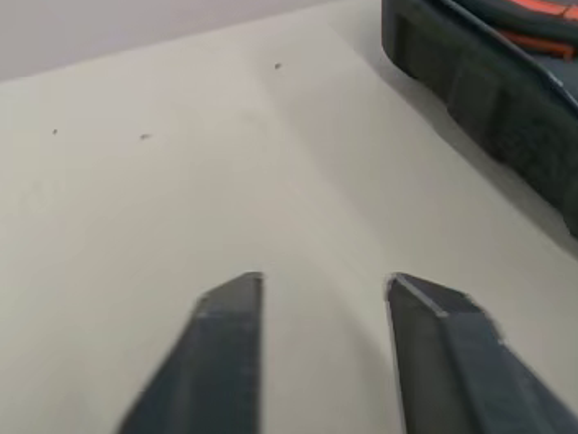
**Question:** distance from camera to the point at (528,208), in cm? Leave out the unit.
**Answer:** 16.2

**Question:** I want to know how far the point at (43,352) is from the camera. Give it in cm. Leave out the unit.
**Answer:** 13.2

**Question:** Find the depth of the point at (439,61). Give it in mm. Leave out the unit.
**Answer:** 176

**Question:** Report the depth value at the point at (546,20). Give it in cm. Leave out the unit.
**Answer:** 17.0

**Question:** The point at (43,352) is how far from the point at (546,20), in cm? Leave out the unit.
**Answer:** 14.6

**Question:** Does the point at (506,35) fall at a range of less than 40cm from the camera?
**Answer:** Yes.

